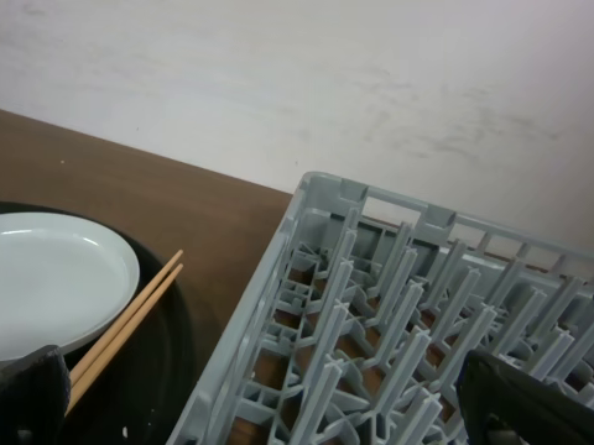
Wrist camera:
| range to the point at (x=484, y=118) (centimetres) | 55.8 |
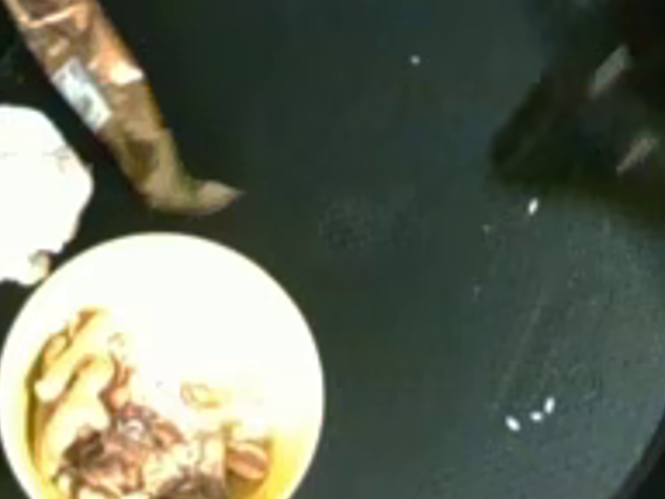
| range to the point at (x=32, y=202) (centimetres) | 44.4 |
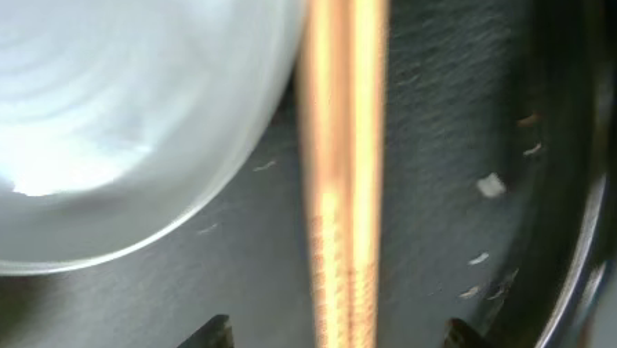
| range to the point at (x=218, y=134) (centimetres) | 13.3 |
